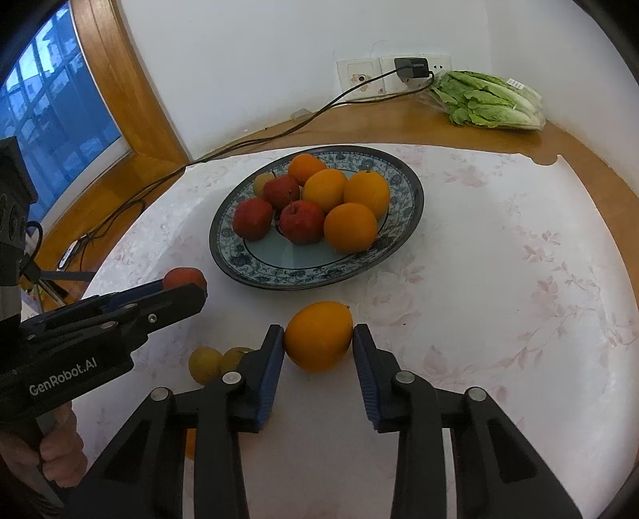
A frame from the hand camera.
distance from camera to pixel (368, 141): 28.3 cm
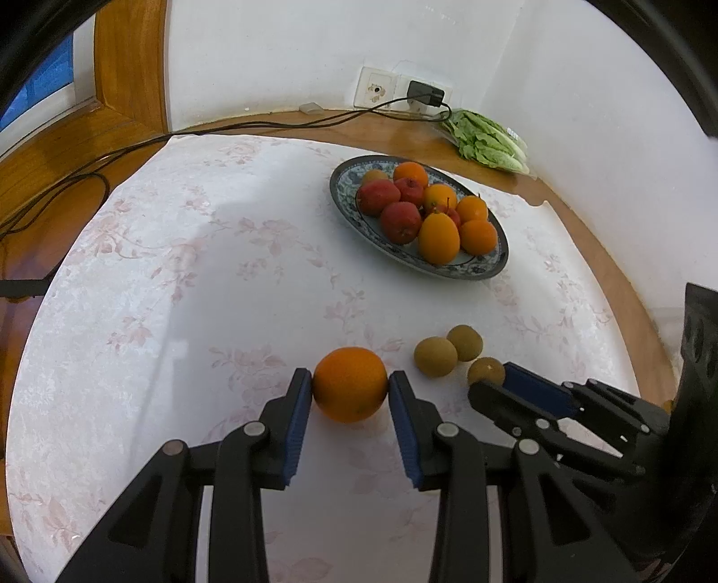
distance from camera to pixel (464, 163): 38.3 cm
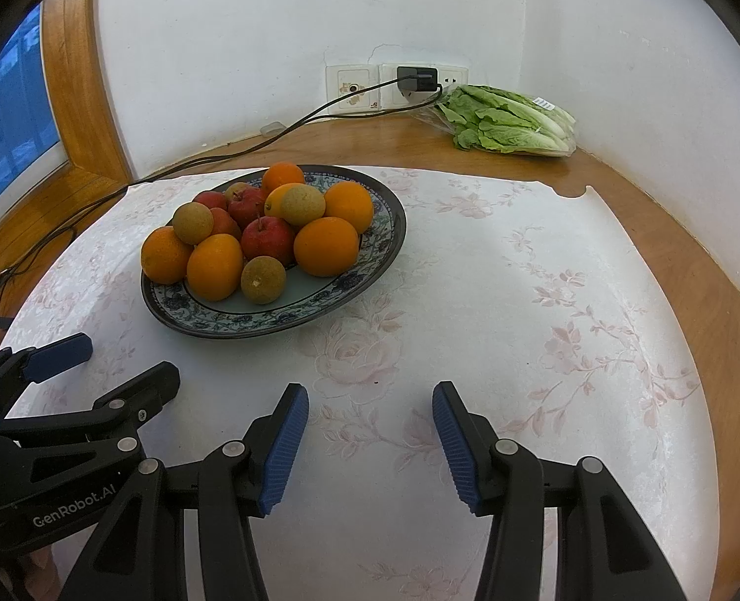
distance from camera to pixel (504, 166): 30.4 cm
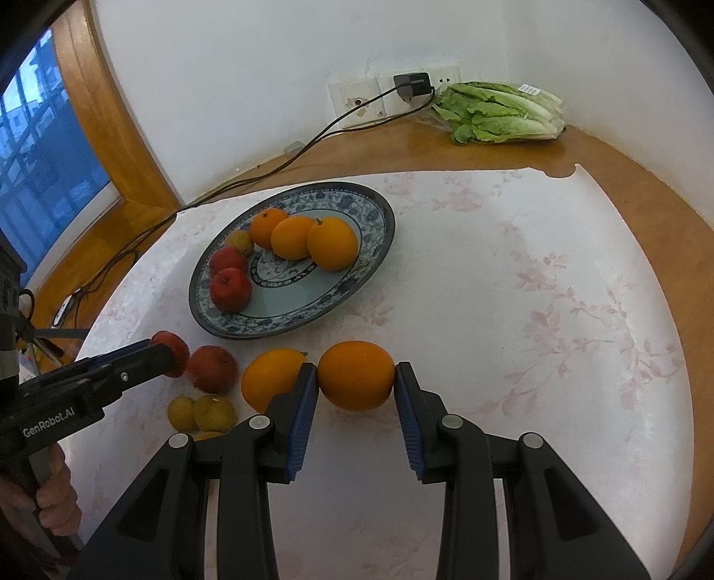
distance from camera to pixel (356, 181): 28.2 cm
